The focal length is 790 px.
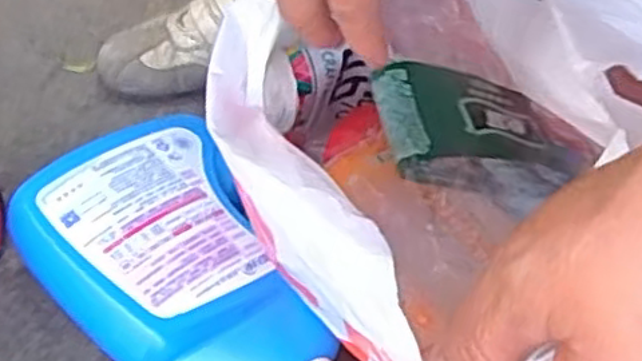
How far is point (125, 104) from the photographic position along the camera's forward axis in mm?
715

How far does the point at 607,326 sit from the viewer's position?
0.676ft

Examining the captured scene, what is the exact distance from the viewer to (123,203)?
517 mm

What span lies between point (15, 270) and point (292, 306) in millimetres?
229

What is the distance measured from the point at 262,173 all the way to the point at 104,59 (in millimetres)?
412

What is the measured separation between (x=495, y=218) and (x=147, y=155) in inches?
9.12

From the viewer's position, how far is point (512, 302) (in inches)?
8.82

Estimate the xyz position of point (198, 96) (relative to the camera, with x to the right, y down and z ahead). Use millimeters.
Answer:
(-112, -76, 717)

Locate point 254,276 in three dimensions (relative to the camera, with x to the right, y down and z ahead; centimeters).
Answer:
(-4.2, 5.9, 49.7)

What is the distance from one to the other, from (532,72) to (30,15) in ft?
1.864

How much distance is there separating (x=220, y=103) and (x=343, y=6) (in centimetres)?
10.0

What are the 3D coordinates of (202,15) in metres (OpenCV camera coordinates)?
(-0.108, -0.151, 0.714)

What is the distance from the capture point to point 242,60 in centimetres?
45.0

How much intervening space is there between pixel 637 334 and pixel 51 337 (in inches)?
16.97

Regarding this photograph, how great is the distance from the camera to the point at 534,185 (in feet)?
1.618

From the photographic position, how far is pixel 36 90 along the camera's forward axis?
718 millimetres

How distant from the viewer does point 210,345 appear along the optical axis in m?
0.456

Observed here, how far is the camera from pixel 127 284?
0.479 m
